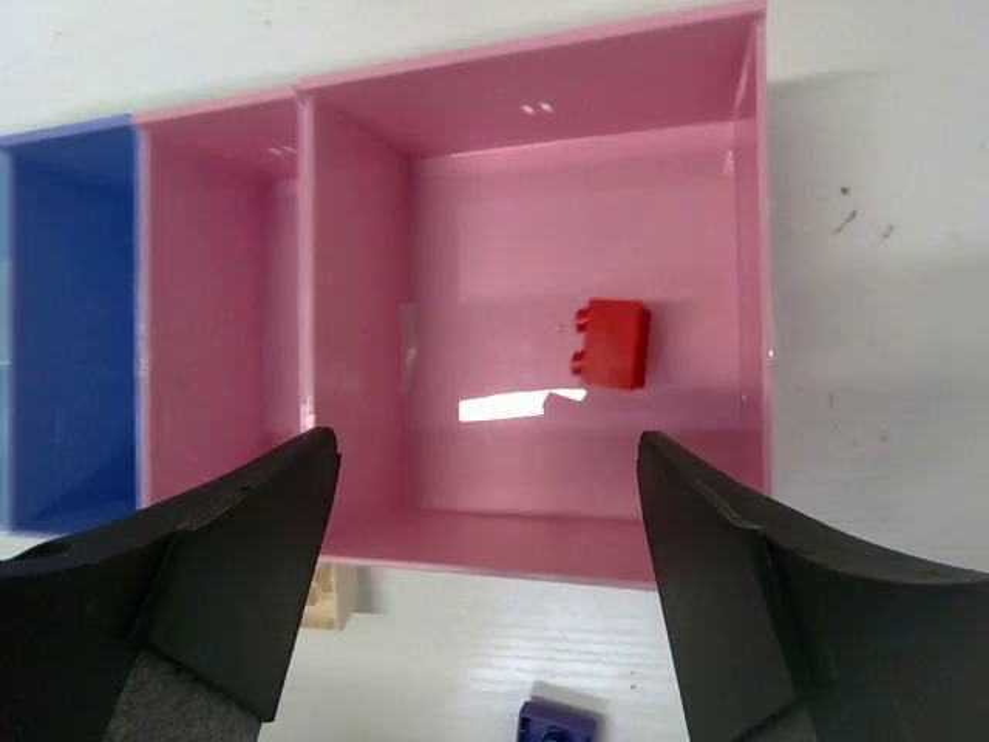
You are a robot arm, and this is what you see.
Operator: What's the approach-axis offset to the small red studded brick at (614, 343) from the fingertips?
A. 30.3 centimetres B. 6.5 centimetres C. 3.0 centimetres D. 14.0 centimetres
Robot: B
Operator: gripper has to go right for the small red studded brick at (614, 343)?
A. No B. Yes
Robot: B
